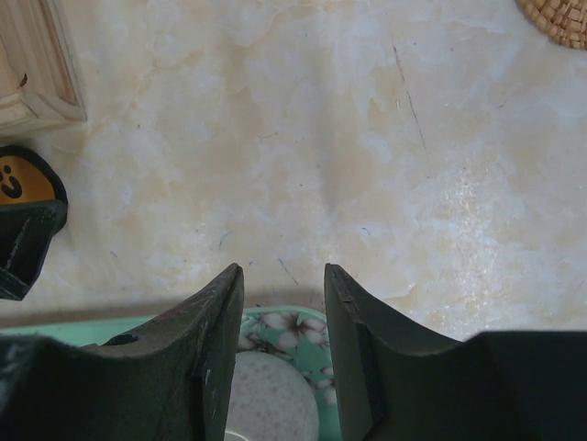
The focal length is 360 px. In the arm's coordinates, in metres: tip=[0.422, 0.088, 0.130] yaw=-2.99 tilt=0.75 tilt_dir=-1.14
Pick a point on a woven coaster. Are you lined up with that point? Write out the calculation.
Woven coaster: at (561, 18)
Where the gripper would land if lowered vertically: (324, 227)
Error right in the picture ≈ 0.131 m
Error up in the picture ≈ 0.126 m
Picture right, in the arm's axes = (cos(yaw), sin(yaw)) = (cos(-2.99), sin(-2.99)) = (-0.989, -0.151)
Picture up, in the arm's axes = (-sin(yaw), cos(yaw)) = (0.151, -0.989)
Move = error right × picture right + error up × picture up = 0.131 × (-0.989, -0.151) + 0.126 × (0.151, -0.989) = (-0.111, -0.144) m
Target = tip + move = (0.422, 0.088) + (-0.111, -0.144) = (0.311, -0.056) m
Length of the move = √((-0.111)² + (-0.144)²) = 0.182 m
Lined up (within 0.02 m)? 0.182 ≥ 0.02, so no
